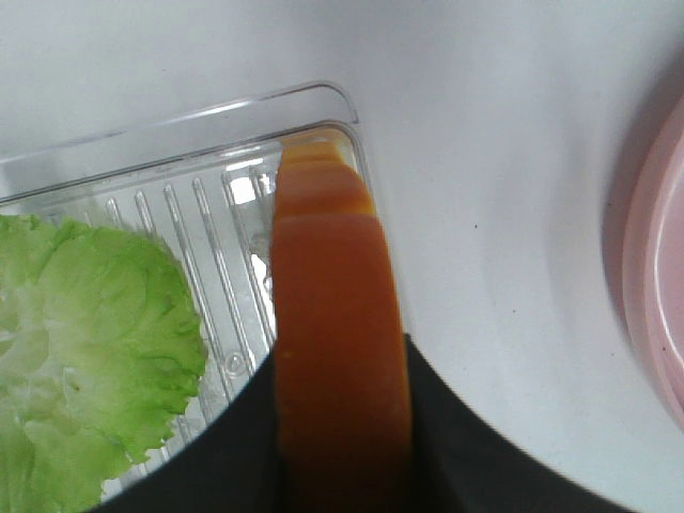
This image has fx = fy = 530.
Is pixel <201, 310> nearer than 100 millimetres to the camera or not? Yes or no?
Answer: no
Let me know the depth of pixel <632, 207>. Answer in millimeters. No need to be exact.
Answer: about 199 millimetres
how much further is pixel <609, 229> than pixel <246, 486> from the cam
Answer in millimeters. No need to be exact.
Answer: about 150 millimetres
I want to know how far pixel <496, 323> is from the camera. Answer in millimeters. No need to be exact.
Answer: about 220 millimetres
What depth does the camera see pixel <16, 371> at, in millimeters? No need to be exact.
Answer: about 174 millimetres
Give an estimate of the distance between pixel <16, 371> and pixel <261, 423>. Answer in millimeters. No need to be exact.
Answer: about 133 millimetres
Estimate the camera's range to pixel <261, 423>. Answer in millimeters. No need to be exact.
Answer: about 80 millimetres
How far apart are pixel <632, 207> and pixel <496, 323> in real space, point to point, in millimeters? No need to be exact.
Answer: about 68 millimetres
